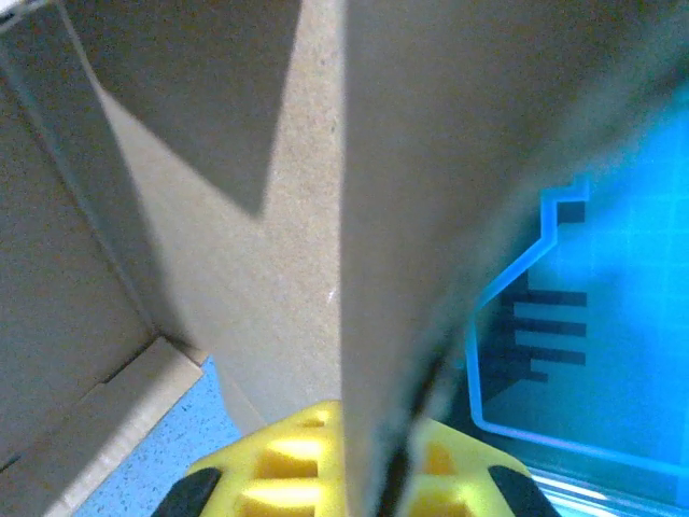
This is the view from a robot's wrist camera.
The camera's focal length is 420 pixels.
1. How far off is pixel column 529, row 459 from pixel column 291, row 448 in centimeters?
69.6
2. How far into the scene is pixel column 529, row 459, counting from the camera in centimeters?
64.3
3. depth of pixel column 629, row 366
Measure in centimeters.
51.1
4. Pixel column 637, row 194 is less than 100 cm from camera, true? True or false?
True
